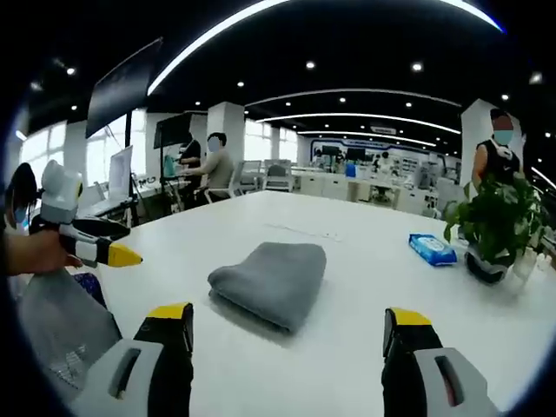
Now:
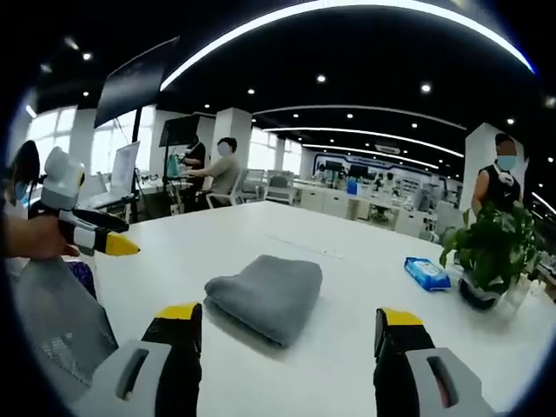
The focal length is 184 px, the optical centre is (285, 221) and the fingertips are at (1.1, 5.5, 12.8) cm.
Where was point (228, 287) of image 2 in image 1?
[230, 277]
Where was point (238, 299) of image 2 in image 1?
[240, 289]
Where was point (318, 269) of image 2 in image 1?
[321, 252]
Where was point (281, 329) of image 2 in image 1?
[286, 316]
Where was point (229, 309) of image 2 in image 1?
[233, 299]
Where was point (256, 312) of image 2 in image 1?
[259, 300]
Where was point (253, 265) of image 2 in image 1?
[255, 253]
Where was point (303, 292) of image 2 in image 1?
[306, 277]
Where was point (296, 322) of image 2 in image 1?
[301, 308]
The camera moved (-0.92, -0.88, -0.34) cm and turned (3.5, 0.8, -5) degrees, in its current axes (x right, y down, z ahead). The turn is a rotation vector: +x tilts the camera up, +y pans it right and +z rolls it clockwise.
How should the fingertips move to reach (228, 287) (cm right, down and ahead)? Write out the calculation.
Match in image 1: (230, 277)
Lens distortion: small
Without the rotation = (230, 277) rotated by (-3.5, -0.8, 5) degrees = (221, 285)
Shift in x = 221 - 228 = -7 px, too small to triangulate
Estimated depth ≈ 27.0 cm
Right of the camera ≈ -9.2 cm
Down from the camera ≈ 10.6 cm
Offset = (right, down, depth) - fingertips = (-9.2, 10.6, 27.0) - (1.1, 5.5, 12.8) = (-10.3, 5.1, 14.2) cm
Is that point where the fingertips would close? no
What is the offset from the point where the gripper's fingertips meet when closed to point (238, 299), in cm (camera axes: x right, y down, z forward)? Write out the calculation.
Match in image 1: (240, 289)
Lens distortion: small
Without the rotation = (240, 289) rotated by (-3.5, -0.8, 5) degrees = (230, 298)
Shift in x = 230 - 238 = -8 px, too small to triangulate
Estimated depth ≈ 25.5 cm
Right of the camera ≈ -7.2 cm
Down from the camera ≈ 11.8 cm
Offset = (right, down, depth) - fingertips = (-7.2, 11.8, 25.5) - (1.1, 5.5, 12.8) = (-8.3, 6.3, 12.7) cm
Is that point where the fingertips would close? no
